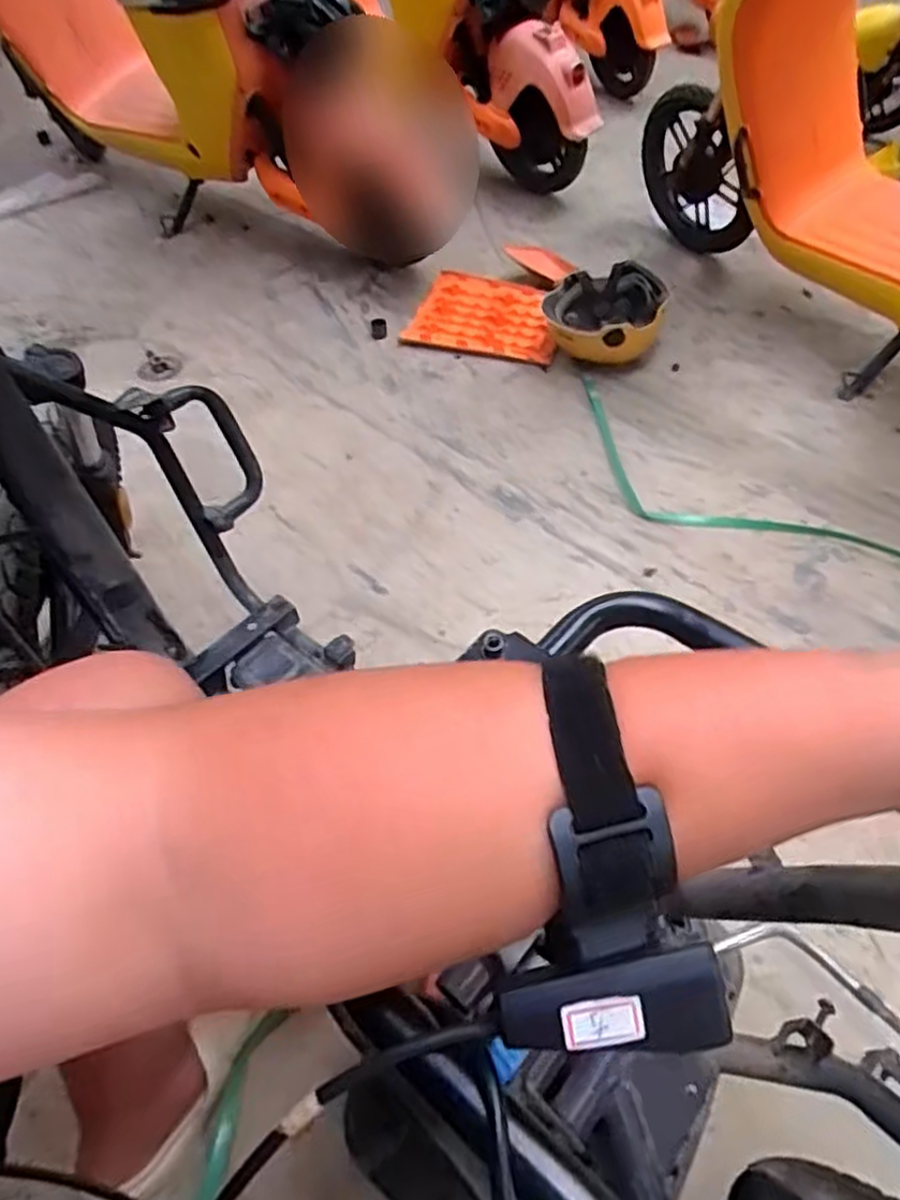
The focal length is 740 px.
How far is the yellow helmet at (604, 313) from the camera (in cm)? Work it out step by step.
Edges: (541, 307), (666, 307)
Real size ≈ 25.6 cm
Size in the image = 666 − 541 = 125 px
Depth = focal length × real size / size in the image = 740 × 25.6 / 125 = 151.6 cm
